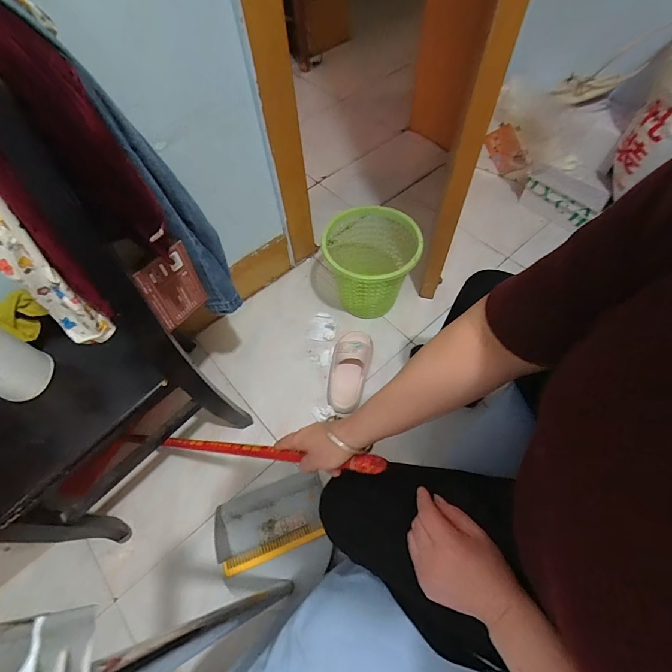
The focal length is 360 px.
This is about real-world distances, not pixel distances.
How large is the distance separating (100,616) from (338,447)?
2.767ft

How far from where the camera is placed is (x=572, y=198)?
4.639 feet

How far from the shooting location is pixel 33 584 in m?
0.833

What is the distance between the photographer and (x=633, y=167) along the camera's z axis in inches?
44.65

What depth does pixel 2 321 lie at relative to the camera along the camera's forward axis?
27.42 inches

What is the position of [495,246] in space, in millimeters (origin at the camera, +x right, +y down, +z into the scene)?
(646, -364, 1471)

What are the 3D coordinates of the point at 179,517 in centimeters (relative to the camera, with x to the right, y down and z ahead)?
(-40.7, 47.2, 94.4)

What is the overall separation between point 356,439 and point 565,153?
5.304 feet

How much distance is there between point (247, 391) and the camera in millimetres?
1100

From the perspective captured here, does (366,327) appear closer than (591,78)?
Yes

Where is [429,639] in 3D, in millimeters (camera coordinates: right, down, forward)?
(107, 350, 418)

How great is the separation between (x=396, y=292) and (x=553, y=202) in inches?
31.82

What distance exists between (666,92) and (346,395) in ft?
4.046

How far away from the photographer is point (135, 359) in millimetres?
734

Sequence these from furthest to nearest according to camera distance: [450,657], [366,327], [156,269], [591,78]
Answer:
[591,78]
[366,327]
[156,269]
[450,657]

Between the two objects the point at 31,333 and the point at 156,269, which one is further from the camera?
the point at 31,333

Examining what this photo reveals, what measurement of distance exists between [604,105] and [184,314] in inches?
68.08

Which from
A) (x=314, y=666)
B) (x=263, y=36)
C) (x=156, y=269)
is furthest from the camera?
(x=263, y=36)

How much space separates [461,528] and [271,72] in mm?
1029

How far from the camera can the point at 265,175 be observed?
1117 mm

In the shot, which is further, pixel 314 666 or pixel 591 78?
pixel 591 78

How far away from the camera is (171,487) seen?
960mm

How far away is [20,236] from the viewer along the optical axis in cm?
39.2
